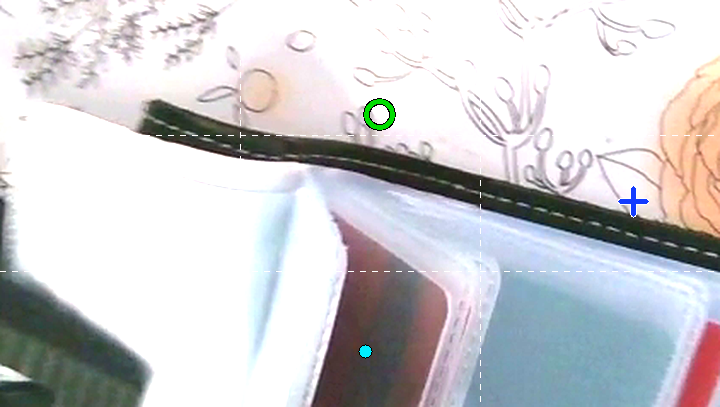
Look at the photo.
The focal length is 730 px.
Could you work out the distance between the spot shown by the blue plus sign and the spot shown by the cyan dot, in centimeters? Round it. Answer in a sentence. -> I'd say 5 cm.
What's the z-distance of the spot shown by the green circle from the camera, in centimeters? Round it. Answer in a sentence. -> I'd say 14 cm.
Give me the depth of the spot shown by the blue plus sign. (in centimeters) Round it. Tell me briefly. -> Approximately 13 cm.
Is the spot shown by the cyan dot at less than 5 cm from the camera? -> nope
